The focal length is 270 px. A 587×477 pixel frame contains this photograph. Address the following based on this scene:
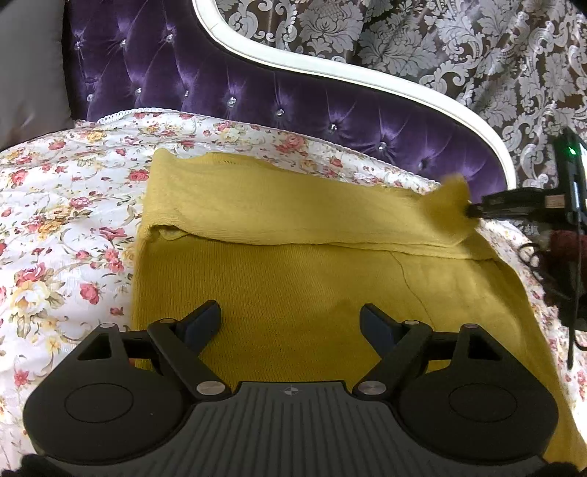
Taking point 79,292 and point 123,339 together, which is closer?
point 123,339

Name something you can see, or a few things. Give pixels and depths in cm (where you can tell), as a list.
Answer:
- flat band (275, 209)
- grey pillow (29, 66)
- patterned curtain (440, 44): 34.5 cm
- floral bedsheet (55, 220): 15.7 cm
- purple tufted headboard (257, 92): 43.2 cm
- mustard yellow knit garment (294, 279): 17.5 cm

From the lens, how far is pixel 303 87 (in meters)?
0.42

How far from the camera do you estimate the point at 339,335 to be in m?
0.15

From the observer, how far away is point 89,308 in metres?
0.12

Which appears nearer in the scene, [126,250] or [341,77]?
[126,250]

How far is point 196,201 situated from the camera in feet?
0.65

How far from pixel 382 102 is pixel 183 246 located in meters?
0.43

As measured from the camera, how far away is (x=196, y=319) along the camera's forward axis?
108 millimetres

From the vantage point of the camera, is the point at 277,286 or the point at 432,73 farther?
the point at 432,73

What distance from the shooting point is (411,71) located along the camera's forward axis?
1.347ft

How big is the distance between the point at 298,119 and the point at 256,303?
39.0 centimetres

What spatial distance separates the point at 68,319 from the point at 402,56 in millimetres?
590

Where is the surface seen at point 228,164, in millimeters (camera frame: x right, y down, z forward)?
(-68, -88, 285)

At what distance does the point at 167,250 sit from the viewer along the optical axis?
163 mm

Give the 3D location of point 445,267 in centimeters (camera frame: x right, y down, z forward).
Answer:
(15.6, 2.3, 24.2)

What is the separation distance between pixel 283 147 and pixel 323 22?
277mm

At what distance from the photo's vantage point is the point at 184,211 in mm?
183
